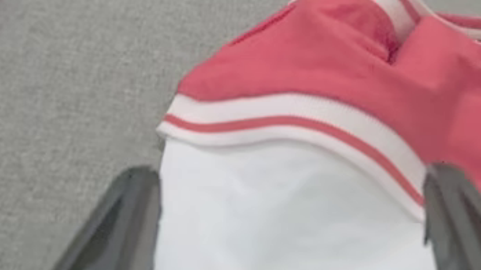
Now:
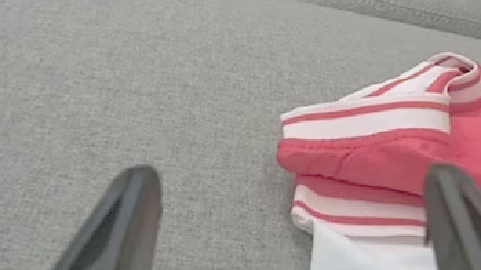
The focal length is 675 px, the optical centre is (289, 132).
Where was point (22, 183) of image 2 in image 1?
[113, 154]
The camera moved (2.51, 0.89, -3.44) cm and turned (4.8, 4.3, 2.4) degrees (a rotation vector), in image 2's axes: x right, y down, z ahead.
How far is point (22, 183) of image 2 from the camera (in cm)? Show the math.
Same point in image 1: (113, 154)
Lens distortion: small
Corrected for the turn = (113, 154) rotated by (-4.8, -4.3, -2.4) degrees = (59, 221)
Disparity in y = 221 - 183 = 38 px
Pixels from centre = 221 - 132 = 89 px
Depth = (focal length · move down - pixels from centre · move ahead) / disparity = (675 · 0.89 - 89 · (-3.44)) / 38 = (600.75 - (-306.16)) / 38 = 906.91 / 38 = 23.9 cm
